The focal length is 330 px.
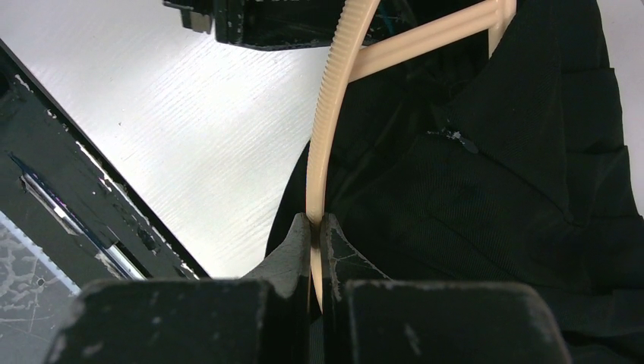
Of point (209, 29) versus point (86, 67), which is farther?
point (86, 67)

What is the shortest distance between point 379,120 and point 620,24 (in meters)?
0.178

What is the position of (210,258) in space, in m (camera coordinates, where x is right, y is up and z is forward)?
(-0.105, -0.073, 0.315)

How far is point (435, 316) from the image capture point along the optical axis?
3.2 centimetres

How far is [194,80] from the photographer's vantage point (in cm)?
26.5

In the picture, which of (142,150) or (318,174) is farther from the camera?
(142,150)

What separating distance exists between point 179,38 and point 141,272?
0.735 ft

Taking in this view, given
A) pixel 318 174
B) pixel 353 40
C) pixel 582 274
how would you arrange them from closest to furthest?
pixel 353 40, pixel 318 174, pixel 582 274

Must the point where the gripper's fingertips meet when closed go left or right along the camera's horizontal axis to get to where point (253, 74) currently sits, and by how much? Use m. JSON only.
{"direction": "left", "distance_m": 0.052}

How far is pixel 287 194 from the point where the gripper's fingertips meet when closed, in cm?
12.9

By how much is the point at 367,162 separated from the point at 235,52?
13.5 centimetres

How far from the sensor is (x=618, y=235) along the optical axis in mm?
259

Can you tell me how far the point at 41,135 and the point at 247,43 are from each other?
0.270 m

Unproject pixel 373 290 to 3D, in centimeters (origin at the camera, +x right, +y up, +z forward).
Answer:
(0.5, -1.1, 3.4)

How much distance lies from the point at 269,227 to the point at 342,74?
213 millimetres

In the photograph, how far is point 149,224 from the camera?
1.012 ft

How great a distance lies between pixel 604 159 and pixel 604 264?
0.092 metres

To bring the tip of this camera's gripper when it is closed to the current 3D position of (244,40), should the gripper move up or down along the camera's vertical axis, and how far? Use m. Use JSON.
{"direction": "up", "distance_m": 0.073}

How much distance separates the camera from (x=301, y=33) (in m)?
0.136

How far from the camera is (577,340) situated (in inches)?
10.66

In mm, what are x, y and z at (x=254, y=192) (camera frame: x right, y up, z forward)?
(-58, -8, 290)

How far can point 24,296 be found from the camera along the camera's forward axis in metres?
0.342

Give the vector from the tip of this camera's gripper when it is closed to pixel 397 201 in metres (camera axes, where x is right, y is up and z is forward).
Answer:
(0.056, 0.004, 0.081)

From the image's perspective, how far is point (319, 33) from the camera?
0.139m

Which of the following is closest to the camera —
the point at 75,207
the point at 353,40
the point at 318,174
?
the point at 353,40

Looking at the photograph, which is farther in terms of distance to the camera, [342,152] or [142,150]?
[142,150]

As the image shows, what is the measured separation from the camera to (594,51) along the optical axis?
0.204 meters
